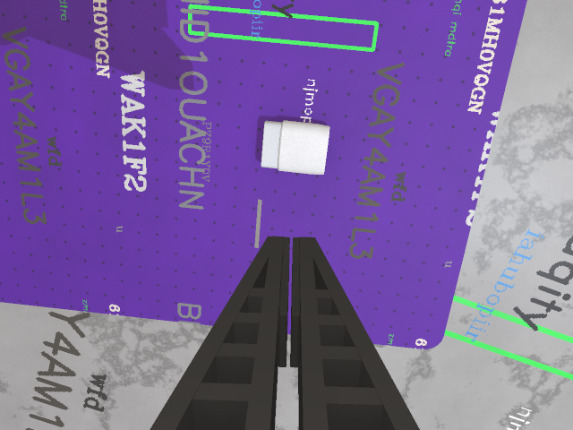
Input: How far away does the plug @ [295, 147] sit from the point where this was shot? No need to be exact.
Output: 219 millimetres
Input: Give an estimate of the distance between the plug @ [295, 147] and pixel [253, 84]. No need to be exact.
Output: 39 millimetres
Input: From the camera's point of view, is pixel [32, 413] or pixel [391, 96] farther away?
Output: pixel [32, 413]
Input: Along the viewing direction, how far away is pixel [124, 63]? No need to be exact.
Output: 221 millimetres
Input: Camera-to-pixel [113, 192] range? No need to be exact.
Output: 245 millimetres
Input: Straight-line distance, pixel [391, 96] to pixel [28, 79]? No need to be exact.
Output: 189 millimetres
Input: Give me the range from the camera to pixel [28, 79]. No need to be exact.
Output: 227 millimetres
